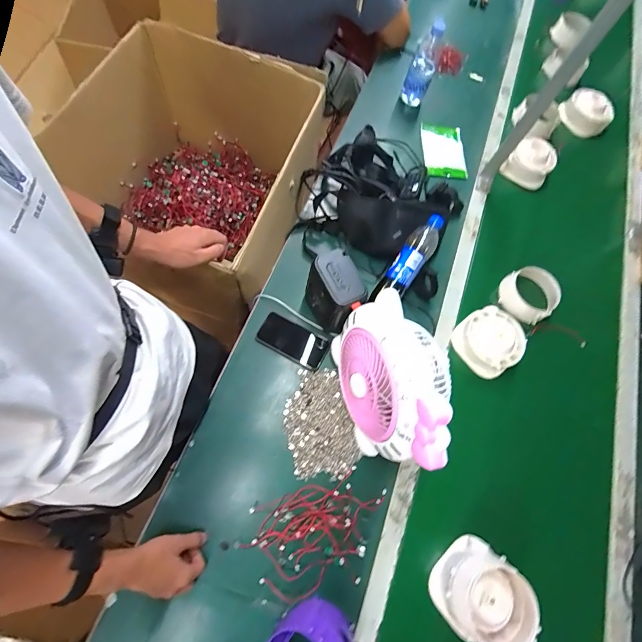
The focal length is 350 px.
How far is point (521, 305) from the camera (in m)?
0.81
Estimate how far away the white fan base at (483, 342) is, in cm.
79.3
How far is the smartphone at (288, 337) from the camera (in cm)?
75.2
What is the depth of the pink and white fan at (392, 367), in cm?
61.2
